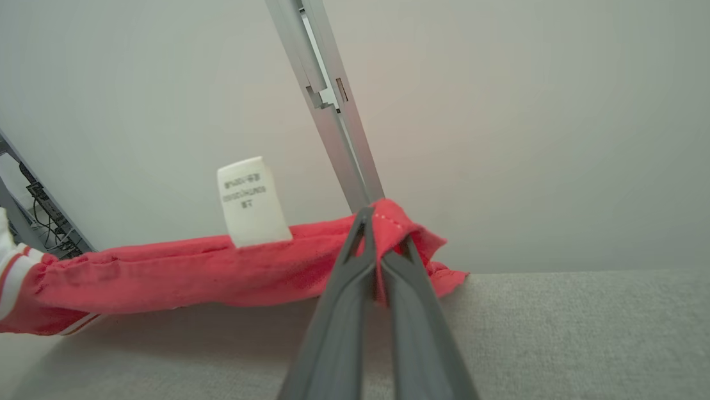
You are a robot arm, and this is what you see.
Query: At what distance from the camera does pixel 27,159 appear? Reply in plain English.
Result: In this image, the depth of pixel 27,159 is roughly 0.884 m.
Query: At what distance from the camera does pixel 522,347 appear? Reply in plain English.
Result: In this image, the depth of pixel 522,347 is roughly 0.185 m.
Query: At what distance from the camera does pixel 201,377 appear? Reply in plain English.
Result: In this image, the depth of pixel 201,377 is roughly 0.238 m.
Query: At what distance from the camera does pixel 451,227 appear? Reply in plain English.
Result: In this image, the depth of pixel 451,227 is roughly 0.551 m.
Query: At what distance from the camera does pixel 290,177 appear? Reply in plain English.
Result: In this image, the depth of pixel 290,177 is roughly 0.610 m.
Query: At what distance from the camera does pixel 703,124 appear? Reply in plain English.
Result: In this image, the depth of pixel 703,124 is roughly 0.354 m.
